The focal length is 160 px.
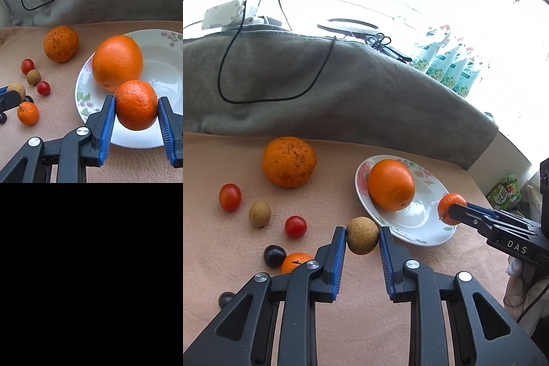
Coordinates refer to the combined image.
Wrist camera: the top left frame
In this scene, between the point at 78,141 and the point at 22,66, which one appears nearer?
the point at 78,141

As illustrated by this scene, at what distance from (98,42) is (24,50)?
227 millimetres

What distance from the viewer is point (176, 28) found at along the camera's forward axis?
0.756 feet

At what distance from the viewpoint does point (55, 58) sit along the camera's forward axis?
0.289 m

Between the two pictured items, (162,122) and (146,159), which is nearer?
(162,122)

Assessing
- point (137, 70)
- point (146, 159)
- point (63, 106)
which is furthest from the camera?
point (63, 106)

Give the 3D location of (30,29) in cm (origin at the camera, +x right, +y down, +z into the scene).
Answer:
(-19.6, -17.3, 44.3)

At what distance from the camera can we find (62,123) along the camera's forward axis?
23.1cm

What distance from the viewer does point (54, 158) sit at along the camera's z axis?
0.256 feet

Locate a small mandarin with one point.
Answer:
(136,105)

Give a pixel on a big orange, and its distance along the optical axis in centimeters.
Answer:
[117,62], 17.4 centimeters

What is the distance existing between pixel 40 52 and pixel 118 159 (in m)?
0.292

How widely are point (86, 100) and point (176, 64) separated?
0.423 ft

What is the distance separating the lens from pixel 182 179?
0.421 feet

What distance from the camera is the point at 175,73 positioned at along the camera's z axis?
7.63 inches

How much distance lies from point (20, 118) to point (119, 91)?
0.184 meters

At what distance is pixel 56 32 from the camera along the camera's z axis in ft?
0.921

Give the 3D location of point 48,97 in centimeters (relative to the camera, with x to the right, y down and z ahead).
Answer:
(-7.3, 1.2, 27.2)

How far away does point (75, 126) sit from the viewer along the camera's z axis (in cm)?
21.9
